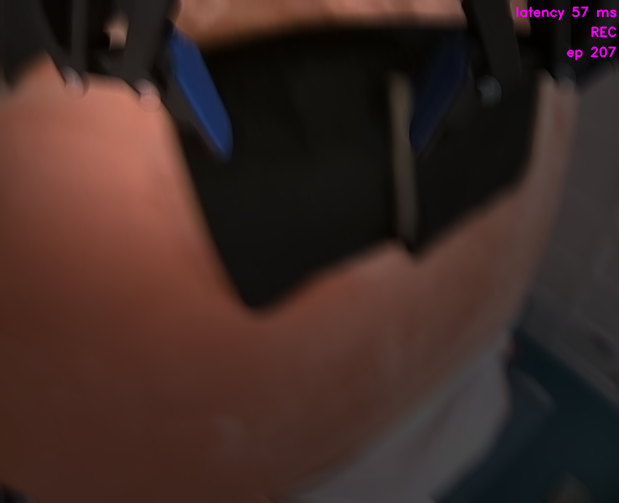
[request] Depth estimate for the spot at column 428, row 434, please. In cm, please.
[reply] About 91.8 centimeters.
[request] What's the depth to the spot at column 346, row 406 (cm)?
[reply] About 54.2 centimeters.
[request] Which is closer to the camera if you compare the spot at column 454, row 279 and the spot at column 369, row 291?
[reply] The spot at column 369, row 291.
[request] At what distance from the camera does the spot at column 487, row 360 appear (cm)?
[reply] About 111.6 centimeters.
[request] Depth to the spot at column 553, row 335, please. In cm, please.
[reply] About 171.1 centimeters.
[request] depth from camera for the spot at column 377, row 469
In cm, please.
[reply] About 85.9 centimeters.
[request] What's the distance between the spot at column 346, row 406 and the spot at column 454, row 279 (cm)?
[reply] About 33.0 centimeters.
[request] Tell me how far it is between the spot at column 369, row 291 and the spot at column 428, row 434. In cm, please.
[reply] About 95.1 centimeters.
